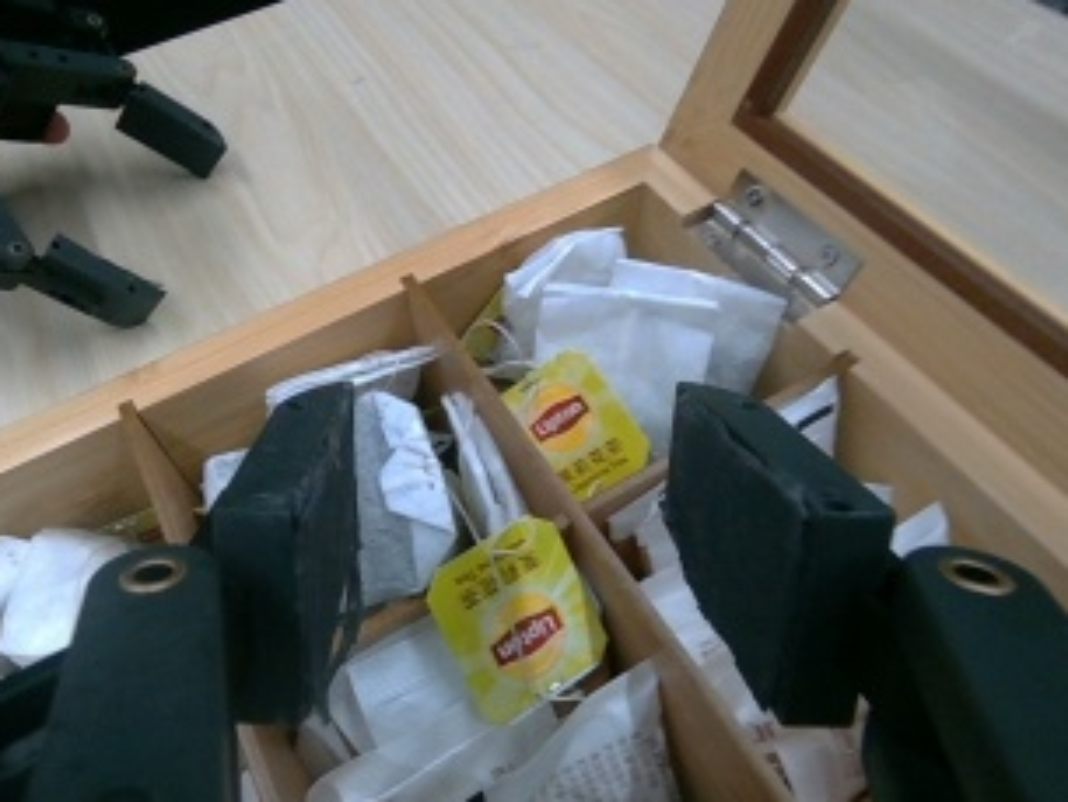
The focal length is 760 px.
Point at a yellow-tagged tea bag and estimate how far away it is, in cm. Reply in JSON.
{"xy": [516, 621], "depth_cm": 13.9}
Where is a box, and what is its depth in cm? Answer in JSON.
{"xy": [1013, 432], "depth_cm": 14.6}
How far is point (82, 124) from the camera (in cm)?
35.3
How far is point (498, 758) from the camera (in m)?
0.132
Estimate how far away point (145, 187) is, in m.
0.325
